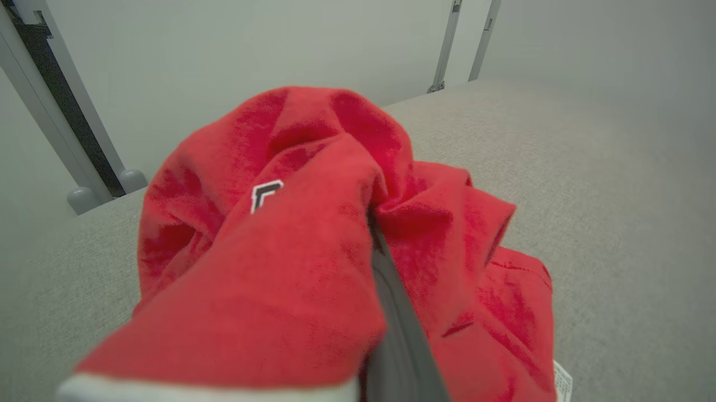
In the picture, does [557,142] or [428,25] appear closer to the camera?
[557,142]

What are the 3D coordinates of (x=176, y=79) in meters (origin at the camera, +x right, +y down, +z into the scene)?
(-0.305, -0.204, 0.454)

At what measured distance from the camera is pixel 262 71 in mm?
552

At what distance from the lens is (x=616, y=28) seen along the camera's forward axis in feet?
2.04

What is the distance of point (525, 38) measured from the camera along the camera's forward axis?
0.79m

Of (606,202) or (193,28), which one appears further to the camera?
(193,28)

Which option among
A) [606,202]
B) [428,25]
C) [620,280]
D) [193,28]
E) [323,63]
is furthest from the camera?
[428,25]

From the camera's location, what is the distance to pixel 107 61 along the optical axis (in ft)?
1.25

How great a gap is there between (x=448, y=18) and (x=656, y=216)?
862 mm

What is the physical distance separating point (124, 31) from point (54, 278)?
0.36 m

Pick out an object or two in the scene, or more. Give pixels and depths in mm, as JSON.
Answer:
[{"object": "broad grey upholstered seat", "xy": [615, 195], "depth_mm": 288}]

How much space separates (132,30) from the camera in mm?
382

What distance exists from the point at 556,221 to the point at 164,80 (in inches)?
23.02

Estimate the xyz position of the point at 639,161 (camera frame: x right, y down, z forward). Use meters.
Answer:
(0.389, -0.052, 0.356)

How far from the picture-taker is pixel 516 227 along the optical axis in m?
0.24

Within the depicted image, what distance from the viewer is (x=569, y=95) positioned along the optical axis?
55.2 cm

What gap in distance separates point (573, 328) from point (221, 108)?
604mm

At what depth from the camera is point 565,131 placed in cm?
39.7
